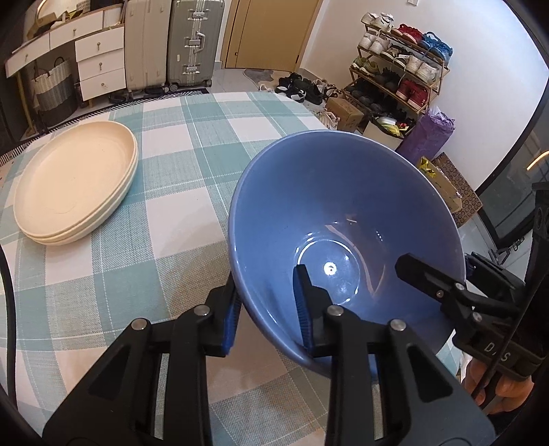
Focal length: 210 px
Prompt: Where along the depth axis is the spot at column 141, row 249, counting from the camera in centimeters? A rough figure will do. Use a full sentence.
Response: The distance from the camera to the spot at column 141, row 249 is 21 cm.

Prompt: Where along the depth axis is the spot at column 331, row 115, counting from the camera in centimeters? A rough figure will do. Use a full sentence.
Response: The distance between the lens and the spot at column 331, row 115 is 172 cm.

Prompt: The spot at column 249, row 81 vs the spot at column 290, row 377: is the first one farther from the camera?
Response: Yes

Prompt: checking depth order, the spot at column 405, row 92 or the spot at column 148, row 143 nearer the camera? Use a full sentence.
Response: Weighing the spot at column 405, row 92 against the spot at column 148, row 143 for camera distance, the nearer is the spot at column 148, row 143.

